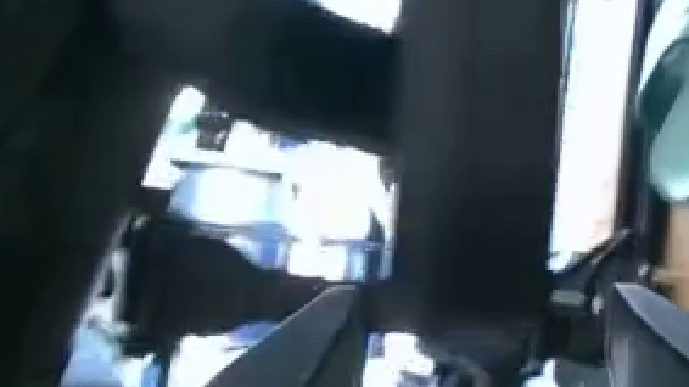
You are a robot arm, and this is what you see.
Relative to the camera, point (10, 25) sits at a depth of 0.19 metres.
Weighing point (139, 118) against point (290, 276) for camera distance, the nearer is point (139, 118).
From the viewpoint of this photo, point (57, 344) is 0.22 metres away.
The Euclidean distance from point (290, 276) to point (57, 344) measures 0.33 metres.
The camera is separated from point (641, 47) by 0.72 metres.
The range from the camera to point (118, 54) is 0.20 metres.
